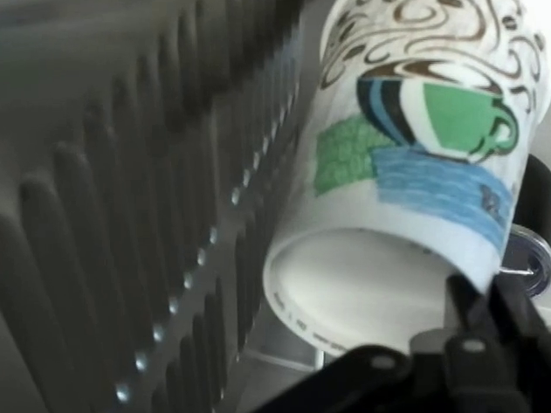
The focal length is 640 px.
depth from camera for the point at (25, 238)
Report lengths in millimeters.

Approx. 133 mm.

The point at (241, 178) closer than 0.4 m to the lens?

Yep.

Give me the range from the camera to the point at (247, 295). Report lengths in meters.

Approx. 0.329 m.

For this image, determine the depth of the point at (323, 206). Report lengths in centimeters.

Approx. 16.6 cm.

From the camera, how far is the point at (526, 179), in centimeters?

Approx. 48.3 cm.

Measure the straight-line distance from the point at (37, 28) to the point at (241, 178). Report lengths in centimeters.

Approx. 14.9 cm.

